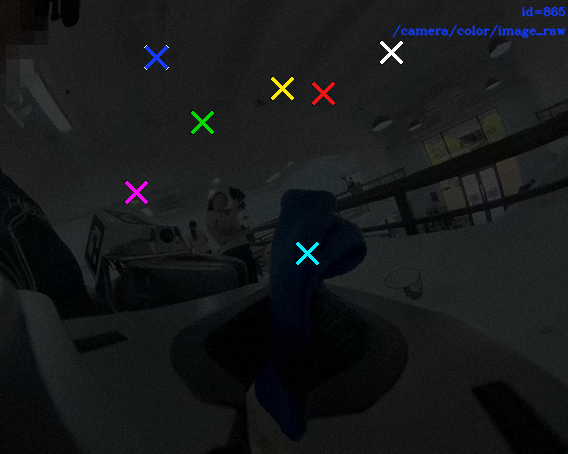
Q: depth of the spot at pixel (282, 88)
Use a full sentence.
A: The spot at pixel (282, 88) is at a depth of 3.40 m.
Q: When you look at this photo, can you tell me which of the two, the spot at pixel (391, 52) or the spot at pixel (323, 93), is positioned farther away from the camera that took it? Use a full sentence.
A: Of the spot at pixel (391, 52) and the spot at pixel (323, 93), the camera is farther from the spot at pixel (323, 93).
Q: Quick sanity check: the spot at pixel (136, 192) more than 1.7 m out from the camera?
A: Yep
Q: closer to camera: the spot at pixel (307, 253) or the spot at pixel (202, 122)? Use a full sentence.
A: Measured from the camera, the closer of the spot at pixel (307, 253) and the spot at pixel (202, 122) is the spot at pixel (307, 253).
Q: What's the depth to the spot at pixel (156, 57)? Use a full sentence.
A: The spot at pixel (156, 57) lies at roughly 1.45 m from the camera.
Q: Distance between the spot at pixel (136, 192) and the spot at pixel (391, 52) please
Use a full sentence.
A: From the spot at pixel (136, 192) to the spot at pixel (391, 52) it is 6.39 m.
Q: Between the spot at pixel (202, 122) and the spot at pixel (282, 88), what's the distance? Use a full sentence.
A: The spot at pixel (282, 88) lies at a distance from the spot at pixel (202, 122) of about 2.02 m.
